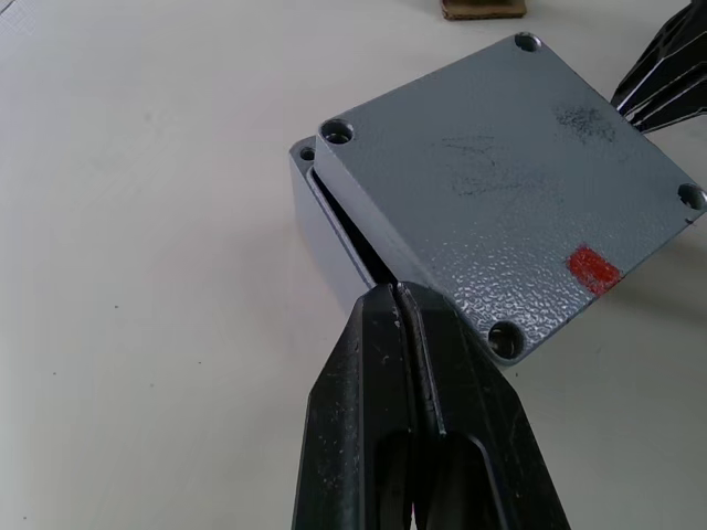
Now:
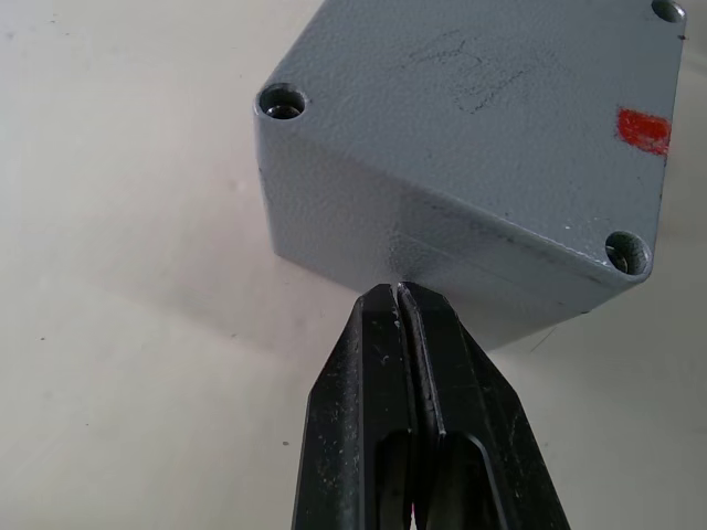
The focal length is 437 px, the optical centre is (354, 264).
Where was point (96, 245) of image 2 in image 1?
[235, 288]
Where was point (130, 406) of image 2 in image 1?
[276, 417]
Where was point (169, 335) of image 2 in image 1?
[300, 359]
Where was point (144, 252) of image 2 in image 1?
[273, 292]
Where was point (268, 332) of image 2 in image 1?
hidden
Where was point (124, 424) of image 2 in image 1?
[273, 431]
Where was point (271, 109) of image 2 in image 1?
moved
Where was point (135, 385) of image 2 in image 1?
[278, 400]
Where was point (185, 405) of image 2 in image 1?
hidden
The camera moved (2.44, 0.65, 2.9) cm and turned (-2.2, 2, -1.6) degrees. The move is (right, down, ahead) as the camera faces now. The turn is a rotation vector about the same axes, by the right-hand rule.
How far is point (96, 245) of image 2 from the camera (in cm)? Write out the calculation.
In image 1: (235, 288)
Lens distortion: small
With the camera's turn undone = (235, 288) rotated by (2.2, -2, 1.6) degrees = (218, 268)
Disparity in x = 218 - 96 = 122 px
Pixels from centre = 218 - 354 = -136 px
Depth = (focal length * move right - pixels from centre * move ahead) / disparity = (437 * 2.44 - (-136) * 2.9) / 122 = (1066.28 - (-394.4)) / 122 = 1460.68 / 122 = 12.0 cm
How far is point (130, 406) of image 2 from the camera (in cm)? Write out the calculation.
In image 1: (276, 417)
Lens distortion: small
With the camera's turn undone = (276, 417) rotated by (2.2, -2, 1.6) degrees = (257, 397)
Disparity in x = 257 - 130 = 127 px
Pixels from centre = 257 - 354 = -97 px
Depth = (focal length * move right - pixels from centre * move ahead) / disparity = (437 * 2.44 - (-97) * 2.9) / 127 = (1066.28 - (-281.3)) / 127 = 1347.58 / 127 = 10.6 cm
